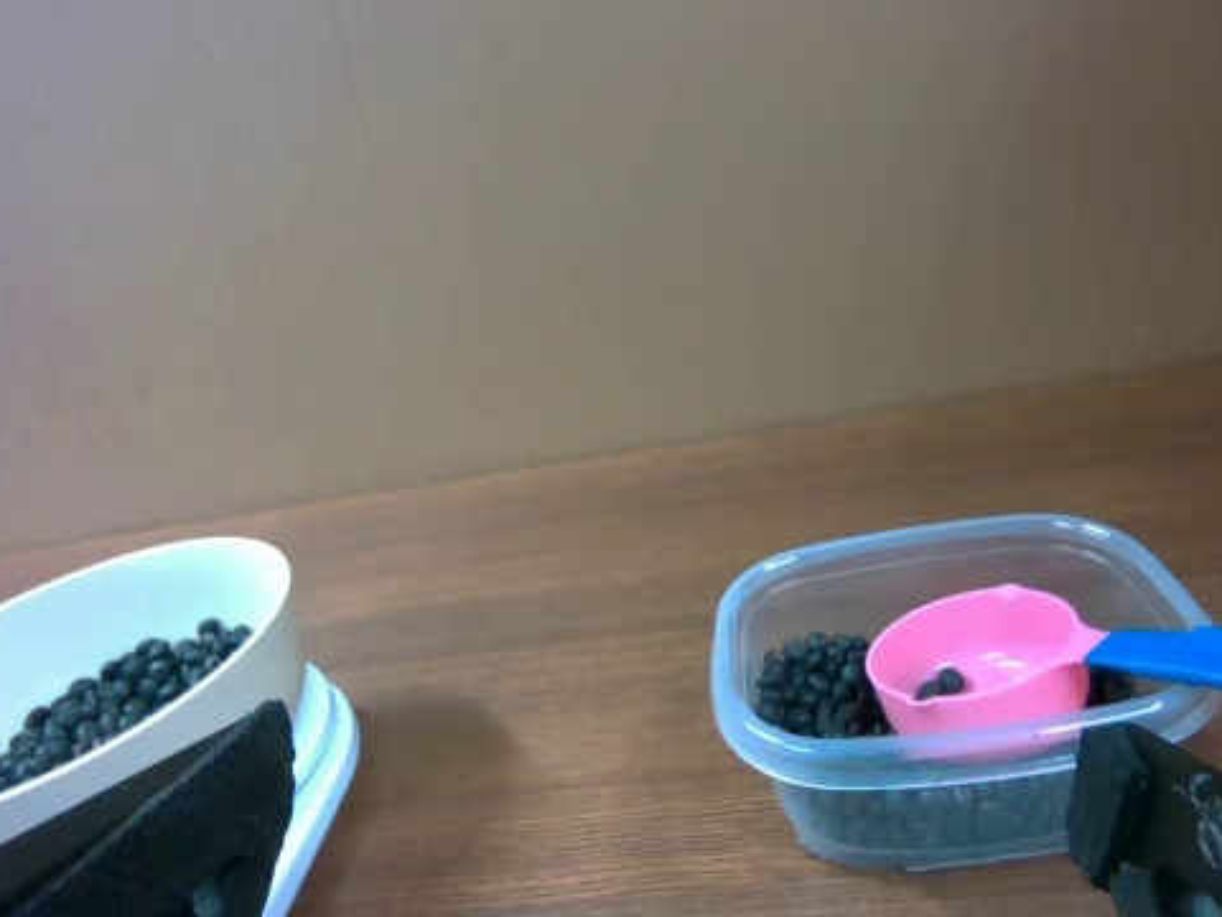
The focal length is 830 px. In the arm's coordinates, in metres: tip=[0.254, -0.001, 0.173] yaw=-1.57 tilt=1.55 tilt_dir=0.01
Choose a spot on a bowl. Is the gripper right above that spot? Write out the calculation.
Bowl: pixel (3, 663)
Spot straight below the gripper: below the image
Offset right in the image ≈ -0.328 m
Offset up in the image ≈ 0.210 m
Image right, in the arm's axes = (cos(yaw), sin(yaw)) = (cos(-1.57), sin(-1.57)) = (0.001, -1.000)
Image up, in the arm's axes = (-sin(yaw), cos(yaw)) = (1.000, 0.001)
Move = offset right × image right + offset up × image up = -0.328 × (0.001, -1.000) + 0.210 × (1.000, 0.001) = (0.210, 0.328) m
New position = tip + move = (0.254, -0.001) + (0.210, 0.328) = (0.464, 0.327) m
Length of the move = √(0.210² + 0.328²) = 0.389 m
Lined up (within 0.02 m)? 0.389 ≥ 0.02, so no
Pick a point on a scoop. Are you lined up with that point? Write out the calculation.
Scoop: pixel (1004, 635)
Spot straight below the gripper: below the image
Offset right in the image ≈ 0.092 m
Offset up in the image ≈ 0.182 m
Image right, in the arm's axes = (cos(yaw), sin(yaw)) = (cos(-1.57), sin(-1.57)) = (0.001, -1.000)
Image up, in the arm's axes = (-sin(yaw), cos(yaw)) = (1.000, 0.001)
Move = offset right × image right + offset up × image up = 0.092 × (0.001, -1.000) + 0.182 × (1.000, 0.001) = (0.182, -0.092) m
New position = tip + move = (0.254, -0.001) + (0.182, -0.092) = (0.436, -0.093) m
Length of the move = √(0.182² + (-0.092)²) = 0.204 m
Lined up (within 0.02 m)? 0.204 ≥ 0.02, so no
